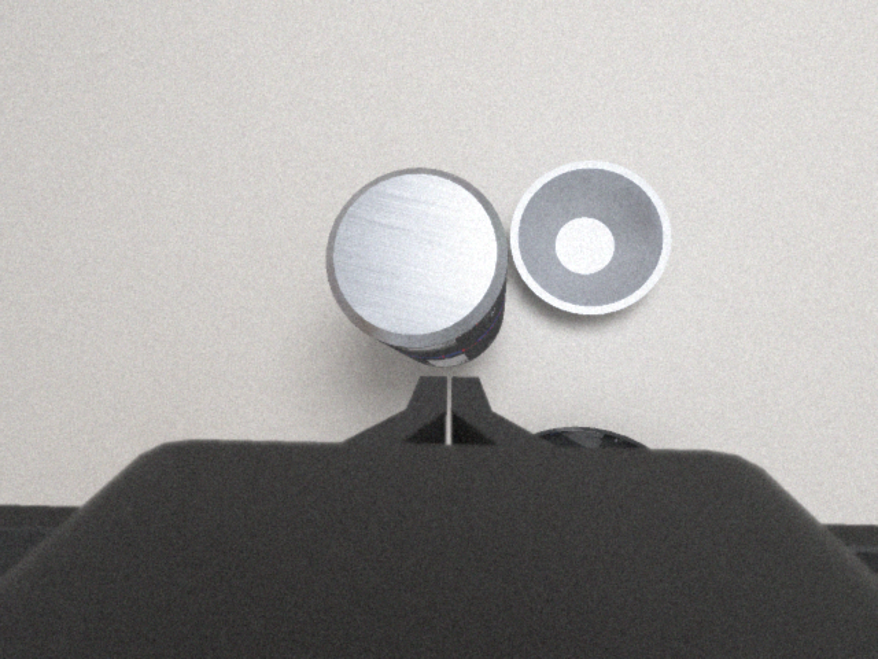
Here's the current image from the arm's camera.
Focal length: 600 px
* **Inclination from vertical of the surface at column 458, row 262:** 90 deg
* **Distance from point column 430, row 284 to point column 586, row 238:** 14.8 cm
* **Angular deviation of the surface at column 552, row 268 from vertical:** 58 deg
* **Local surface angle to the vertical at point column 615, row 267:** 61 deg
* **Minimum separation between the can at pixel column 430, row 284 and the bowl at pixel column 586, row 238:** 1.0 cm
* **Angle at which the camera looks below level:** 81 deg
